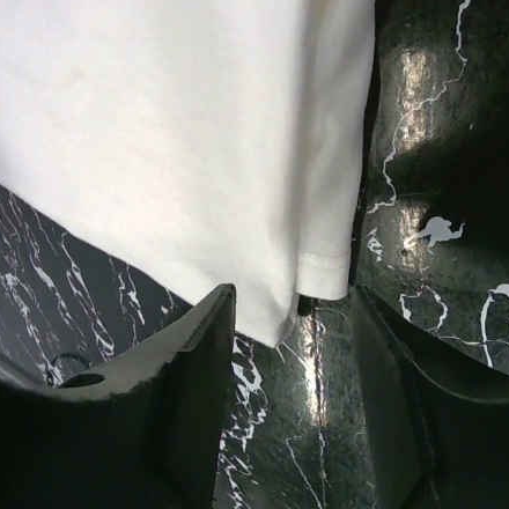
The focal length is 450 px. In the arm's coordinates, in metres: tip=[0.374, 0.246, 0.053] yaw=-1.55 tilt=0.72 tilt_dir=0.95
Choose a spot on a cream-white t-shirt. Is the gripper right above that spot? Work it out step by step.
Cream-white t-shirt: at (168, 101)
Spot straight below the gripper: (341, 255)
Offset right in the image ≈ -0.061 m
Offset up in the image ≈ 0.055 m
Image right, in the arm's axes = (cos(yaw), sin(yaw)) = (cos(-1.55), sin(-1.55)) = (0.021, -1.000)
Image up, in the arm's axes = (-sin(yaw), cos(yaw)) = (1.000, 0.021)
Move = offset right * image right + offset up * image up = -0.061 * (0.021, -1.000) + 0.055 * (1.000, 0.021) = (0.054, 0.062) m
Goal = tip + move = (0.374, 0.246) + (0.054, 0.062) = (0.428, 0.308) m
Distance to move = sqrt(0.054^2 + 0.062^2) = 0.082 m
Lined up (within 0.02 m)? 0.082 >= 0.02, so no
